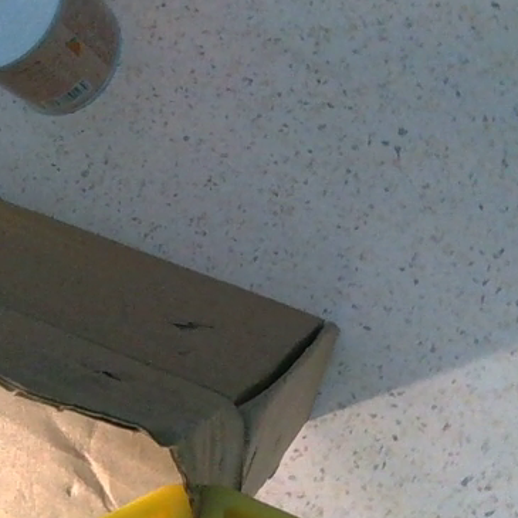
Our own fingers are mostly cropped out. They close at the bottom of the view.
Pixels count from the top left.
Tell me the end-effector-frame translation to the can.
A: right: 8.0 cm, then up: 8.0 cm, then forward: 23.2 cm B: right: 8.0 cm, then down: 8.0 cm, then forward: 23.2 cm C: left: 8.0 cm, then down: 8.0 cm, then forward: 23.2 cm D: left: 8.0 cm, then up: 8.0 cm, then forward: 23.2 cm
D
